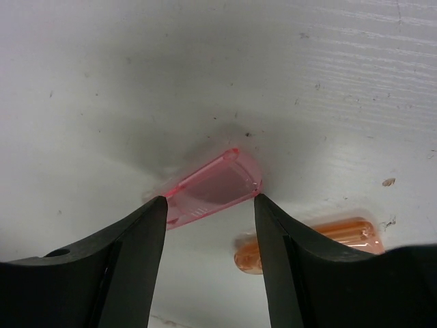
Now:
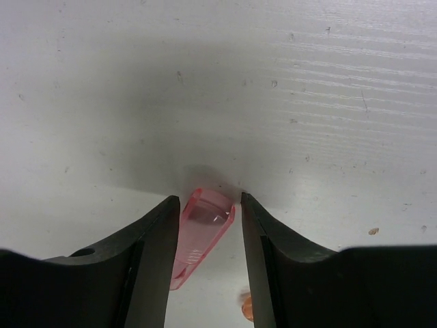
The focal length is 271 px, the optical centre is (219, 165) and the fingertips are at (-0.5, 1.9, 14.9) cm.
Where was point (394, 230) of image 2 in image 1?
[413, 181]
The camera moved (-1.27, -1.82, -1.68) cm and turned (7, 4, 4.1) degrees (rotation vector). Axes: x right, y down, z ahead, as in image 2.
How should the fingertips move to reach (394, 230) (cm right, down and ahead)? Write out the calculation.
Match in image 1: (413, 181)
Lens distortion: small
With the camera's turn undone = (413, 181) rotated by (-7, -4, -4.1) degrees = (389, 200)
Parallax in y = 200 − 230 = -30 px
Pixels from centre = 200 − 165 = 35 px
Depth = (focal length × move down − pixels from centre × move ahead) / parallax = (271 × (-1.82) − 35 × (-1.68)) / (-30) = (-493.22 − (-58.8)) / (-30) = -434.42 / (-30) = 14.5 cm
Right of the camera = (x − centre x) × depth / focal length = (394 − 219) × 14.5 / 271 = 9.4 cm
Down from the camera = (y − centre y) × depth / focal length = (230 − 165) × 14.5 / 271 = 3.5 cm
From the fingertips = (right, down, depth) − fingertips = (9.4, 3.5, 14.5) − (-0.5, 1.9, 14.9) = (9.9, 1.6, -0.4) cm
Between the fingers? no
